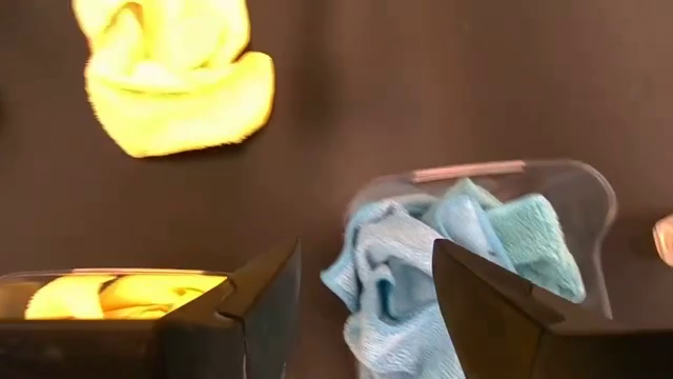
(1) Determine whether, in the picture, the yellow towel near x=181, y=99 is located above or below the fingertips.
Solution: Above.
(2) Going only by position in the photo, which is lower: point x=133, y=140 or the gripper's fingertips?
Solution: The gripper's fingertips.
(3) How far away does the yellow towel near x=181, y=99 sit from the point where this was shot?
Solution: 27.6 centimetres.
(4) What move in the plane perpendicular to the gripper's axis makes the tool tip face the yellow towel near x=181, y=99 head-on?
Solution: Left 13.9 centimetres; up 2.9 centimetres.
